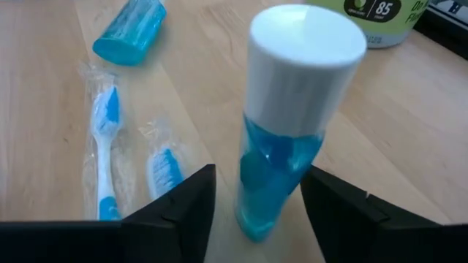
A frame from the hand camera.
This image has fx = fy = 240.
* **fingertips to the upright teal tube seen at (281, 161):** 49 millimeters.
